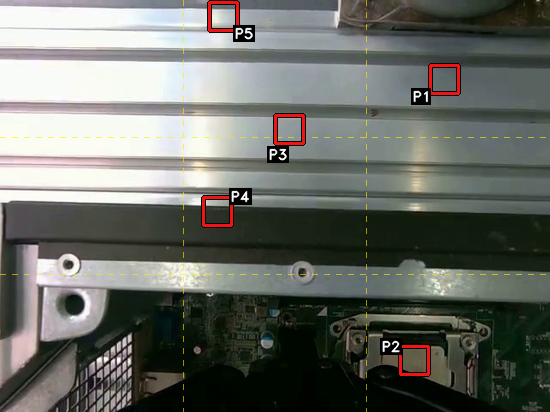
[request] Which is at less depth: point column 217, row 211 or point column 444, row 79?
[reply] Point column 217, row 211.
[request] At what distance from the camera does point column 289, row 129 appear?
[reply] 24.8cm.
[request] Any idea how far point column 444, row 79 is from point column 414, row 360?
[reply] 19.7cm.
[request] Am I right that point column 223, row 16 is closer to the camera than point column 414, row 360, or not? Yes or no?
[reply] No.
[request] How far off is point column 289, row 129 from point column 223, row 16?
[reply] 9.7cm.
